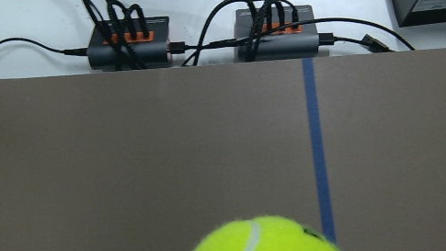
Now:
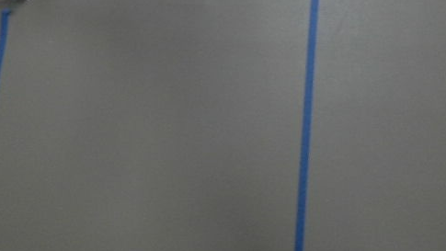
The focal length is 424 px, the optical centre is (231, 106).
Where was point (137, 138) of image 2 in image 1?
out of view
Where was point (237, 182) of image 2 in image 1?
out of view
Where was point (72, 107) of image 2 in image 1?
out of view
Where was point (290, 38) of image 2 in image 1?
[282, 133]
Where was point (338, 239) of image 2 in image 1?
out of view
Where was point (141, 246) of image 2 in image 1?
out of view
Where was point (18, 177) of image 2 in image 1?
out of view
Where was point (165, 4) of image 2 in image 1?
[103, 103]
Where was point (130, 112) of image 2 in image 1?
out of view
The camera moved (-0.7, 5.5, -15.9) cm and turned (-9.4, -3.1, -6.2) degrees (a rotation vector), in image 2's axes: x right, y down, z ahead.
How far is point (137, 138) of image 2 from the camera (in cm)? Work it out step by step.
Same point in image 1: out of view, so can't triangulate
Depth by eye ≈ 52.1 cm
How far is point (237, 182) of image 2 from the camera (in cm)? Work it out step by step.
Same point in image 1: out of view, so can't triangulate
Depth by eye ≈ 50.4 cm
